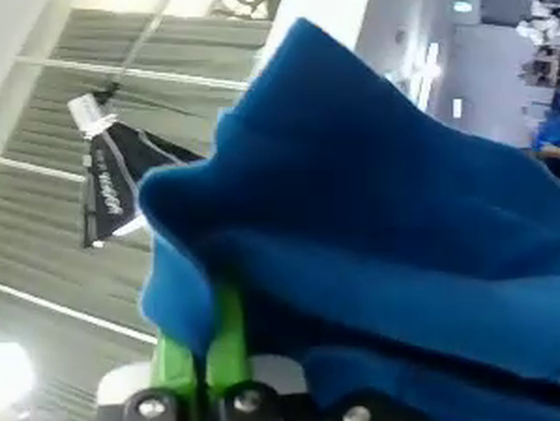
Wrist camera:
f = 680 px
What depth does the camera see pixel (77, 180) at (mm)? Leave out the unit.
4590
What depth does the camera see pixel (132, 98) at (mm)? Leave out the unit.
4895
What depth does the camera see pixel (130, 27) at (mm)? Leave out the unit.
5052
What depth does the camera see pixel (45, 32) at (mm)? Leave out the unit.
5097
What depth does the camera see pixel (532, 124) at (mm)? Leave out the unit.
7365
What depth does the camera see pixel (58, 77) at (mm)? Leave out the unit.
4954
